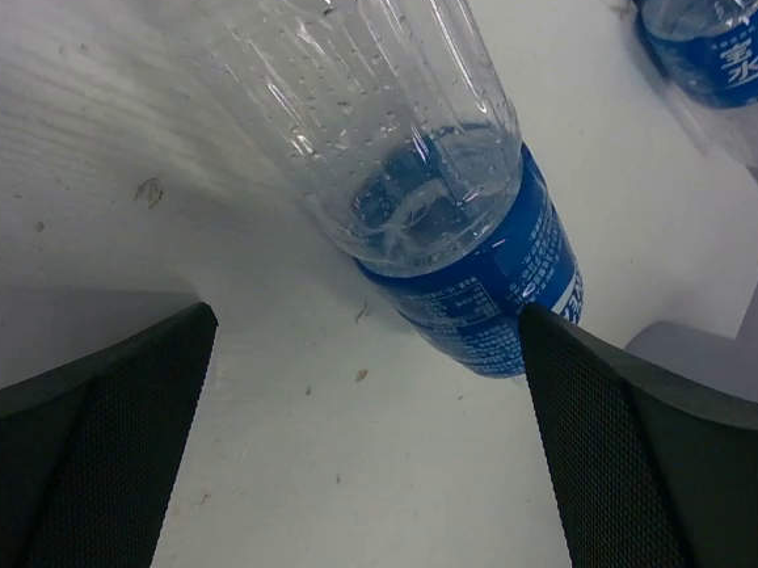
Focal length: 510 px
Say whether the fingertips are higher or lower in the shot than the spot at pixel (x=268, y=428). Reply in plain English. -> In the shot, the fingertips appear higher than the spot at pixel (x=268, y=428).
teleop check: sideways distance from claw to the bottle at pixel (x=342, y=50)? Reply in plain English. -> 0.5cm to the left to line up with the bottle at pixel (x=342, y=50).
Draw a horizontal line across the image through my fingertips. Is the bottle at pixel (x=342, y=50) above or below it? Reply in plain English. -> In the image, the bottle at pixel (x=342, y=50) is above the fingertips.
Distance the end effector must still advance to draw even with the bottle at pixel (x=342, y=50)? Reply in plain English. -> 7.4cm.
